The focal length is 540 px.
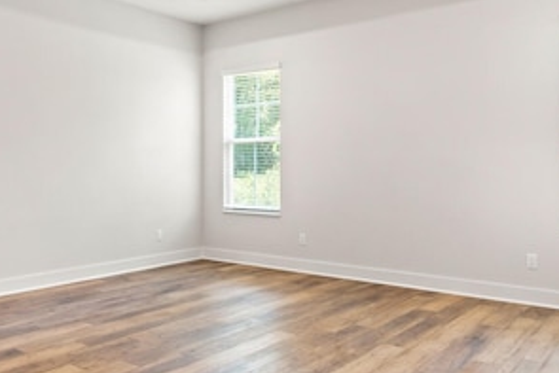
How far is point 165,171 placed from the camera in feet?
20.5

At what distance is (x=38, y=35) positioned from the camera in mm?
4931

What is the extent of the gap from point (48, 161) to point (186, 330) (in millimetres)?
2400

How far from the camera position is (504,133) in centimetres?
465

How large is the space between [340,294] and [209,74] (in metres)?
3.31

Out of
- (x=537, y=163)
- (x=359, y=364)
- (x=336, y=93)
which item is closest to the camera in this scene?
(x=359, y=364)

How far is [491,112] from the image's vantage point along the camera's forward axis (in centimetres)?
472

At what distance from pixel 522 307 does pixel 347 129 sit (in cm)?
230

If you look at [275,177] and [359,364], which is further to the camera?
[275,177]

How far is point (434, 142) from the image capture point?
503 centimetres

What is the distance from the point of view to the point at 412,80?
515 centimetres

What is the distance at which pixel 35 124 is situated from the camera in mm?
4906

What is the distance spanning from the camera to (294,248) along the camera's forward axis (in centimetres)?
599

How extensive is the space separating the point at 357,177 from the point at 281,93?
1.34 meters

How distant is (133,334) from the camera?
360 centimetres

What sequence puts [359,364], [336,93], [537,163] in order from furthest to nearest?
[336,93]
[537,163]
[359,364]

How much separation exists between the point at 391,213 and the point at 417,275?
64cm

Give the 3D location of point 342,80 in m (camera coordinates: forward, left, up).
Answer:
(5.60, -0.64, 1.11)

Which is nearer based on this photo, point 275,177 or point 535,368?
point 535,368

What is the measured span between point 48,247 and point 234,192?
7.63ft

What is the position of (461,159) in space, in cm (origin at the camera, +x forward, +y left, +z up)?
(488, -161, 24)

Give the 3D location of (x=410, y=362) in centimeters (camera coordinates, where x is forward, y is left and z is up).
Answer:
(312, -74, -100)

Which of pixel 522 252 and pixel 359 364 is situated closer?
pixel 359 364
